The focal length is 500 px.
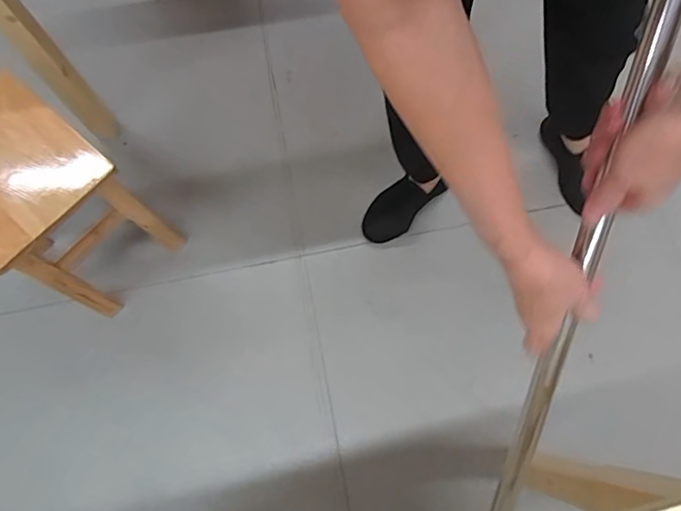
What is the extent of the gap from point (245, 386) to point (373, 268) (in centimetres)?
35.1

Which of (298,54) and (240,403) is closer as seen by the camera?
(240,403)

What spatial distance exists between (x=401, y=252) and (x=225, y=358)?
420 mm

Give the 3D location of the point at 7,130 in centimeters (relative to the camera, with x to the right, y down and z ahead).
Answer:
(-51.8, -19.5, 81.0)

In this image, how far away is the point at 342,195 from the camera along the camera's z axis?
1.086 m

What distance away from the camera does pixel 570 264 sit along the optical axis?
431 mm

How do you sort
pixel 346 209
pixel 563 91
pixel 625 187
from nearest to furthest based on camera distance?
pixel 625 187
pixel 563 91
pixel 346 209

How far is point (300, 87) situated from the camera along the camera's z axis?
3.837ft

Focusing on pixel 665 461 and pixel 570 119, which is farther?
pixel 665 461

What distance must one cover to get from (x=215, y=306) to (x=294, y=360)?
19.3 centimetres

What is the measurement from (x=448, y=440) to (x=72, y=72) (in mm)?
1014

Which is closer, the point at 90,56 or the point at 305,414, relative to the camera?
the point at 305,414

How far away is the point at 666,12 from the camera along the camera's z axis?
362 mm

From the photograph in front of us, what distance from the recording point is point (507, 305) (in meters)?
0.995

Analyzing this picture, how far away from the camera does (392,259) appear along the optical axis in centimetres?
106.2

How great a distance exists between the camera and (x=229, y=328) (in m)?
1.026

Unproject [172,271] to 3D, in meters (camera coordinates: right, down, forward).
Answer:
(-0.343, 0.032, 1.053)

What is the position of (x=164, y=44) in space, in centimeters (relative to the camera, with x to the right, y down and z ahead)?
(-42.8, -51.8, 124.4)

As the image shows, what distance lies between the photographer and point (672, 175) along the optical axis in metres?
0.374

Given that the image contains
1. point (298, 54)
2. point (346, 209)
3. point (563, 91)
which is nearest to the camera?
point (563, 91)

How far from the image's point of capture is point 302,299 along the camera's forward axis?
1045 millimetres

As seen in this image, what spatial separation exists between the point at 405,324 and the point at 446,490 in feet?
1.048

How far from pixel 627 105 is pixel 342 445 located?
797 mm
